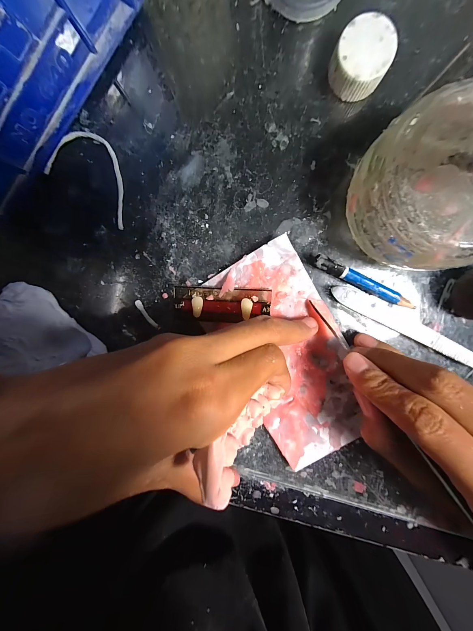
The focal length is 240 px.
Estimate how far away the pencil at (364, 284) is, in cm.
14.4
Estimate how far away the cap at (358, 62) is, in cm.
12.2
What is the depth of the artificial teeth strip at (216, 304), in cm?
14.8
